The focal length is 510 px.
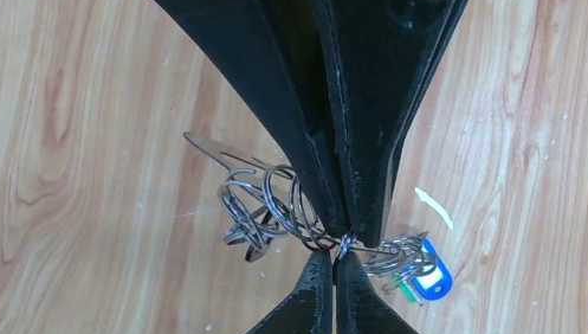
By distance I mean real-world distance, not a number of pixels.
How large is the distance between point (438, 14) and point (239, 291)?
0.916ft

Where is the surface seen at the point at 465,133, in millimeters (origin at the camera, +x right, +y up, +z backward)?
(109, 21, -318)

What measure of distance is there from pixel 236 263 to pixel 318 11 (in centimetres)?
26.8

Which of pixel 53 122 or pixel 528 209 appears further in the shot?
pixel 53 122

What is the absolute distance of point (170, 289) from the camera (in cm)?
32.9

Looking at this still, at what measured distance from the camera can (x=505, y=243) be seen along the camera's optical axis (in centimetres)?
30.8

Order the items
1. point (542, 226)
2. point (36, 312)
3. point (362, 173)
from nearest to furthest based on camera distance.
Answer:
point (362, 173)
point (542, 226)
point (36, 312)

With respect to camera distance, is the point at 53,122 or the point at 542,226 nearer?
the point at 542,226

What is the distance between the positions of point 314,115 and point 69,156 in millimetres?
290

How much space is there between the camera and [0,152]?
35.1 centimetres

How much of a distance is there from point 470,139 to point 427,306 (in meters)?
0.109

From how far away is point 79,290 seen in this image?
1.102ft

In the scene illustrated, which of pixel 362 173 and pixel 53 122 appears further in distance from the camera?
pixel 53 122

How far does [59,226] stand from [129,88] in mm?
100

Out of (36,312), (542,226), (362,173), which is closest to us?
(362,173)

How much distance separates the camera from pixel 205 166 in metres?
0.335

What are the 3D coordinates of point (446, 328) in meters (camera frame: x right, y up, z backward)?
(0.096, -0.101, -0.307)

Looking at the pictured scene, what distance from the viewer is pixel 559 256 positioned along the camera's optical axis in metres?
0.304

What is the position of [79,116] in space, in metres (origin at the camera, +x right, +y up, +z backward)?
(-0.138, 0.032, -0.348)

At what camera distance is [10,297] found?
13.41 inches

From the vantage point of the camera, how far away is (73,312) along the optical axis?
335 millimetres

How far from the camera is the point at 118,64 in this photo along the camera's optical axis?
0.348 m

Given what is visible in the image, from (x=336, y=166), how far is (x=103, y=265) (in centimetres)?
26.9
